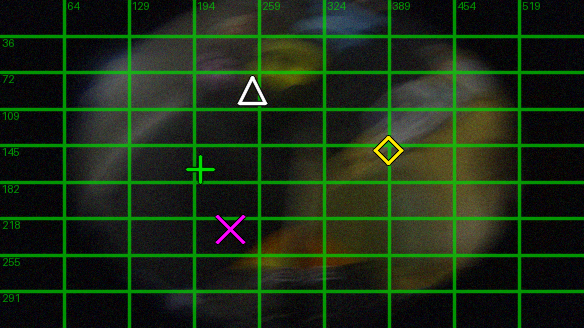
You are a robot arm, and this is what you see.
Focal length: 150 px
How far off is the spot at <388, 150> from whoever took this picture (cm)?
Its depth is about 41.0 cm.
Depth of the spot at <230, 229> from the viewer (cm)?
The depth is 60.4 cm.
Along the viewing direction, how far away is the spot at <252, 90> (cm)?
That's 72.5 cm.
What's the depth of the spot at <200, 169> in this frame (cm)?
Somewhere near 69.2 cm.
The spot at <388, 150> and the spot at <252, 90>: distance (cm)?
I'd say 77.9 cm.
